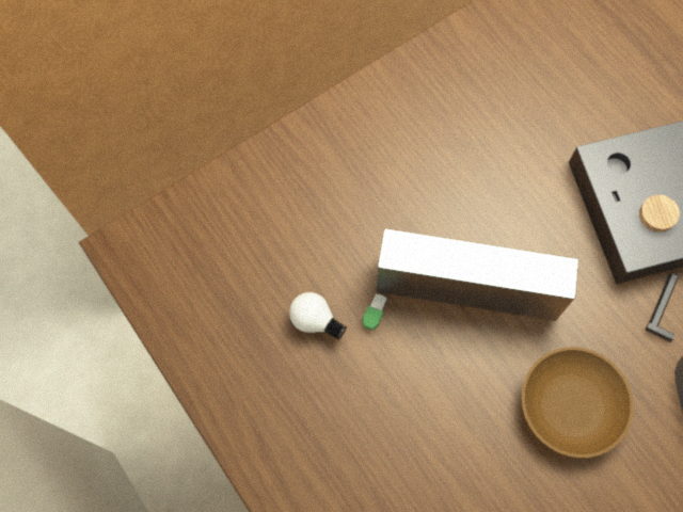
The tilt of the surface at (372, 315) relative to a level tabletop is 0°.
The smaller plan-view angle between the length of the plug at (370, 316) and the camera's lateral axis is 67°.
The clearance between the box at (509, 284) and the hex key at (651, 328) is 3 in.
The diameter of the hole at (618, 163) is 1 in.
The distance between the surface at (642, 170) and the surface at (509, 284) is 8 in.
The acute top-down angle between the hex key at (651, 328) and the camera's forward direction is 30°.
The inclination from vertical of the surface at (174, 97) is 0°.
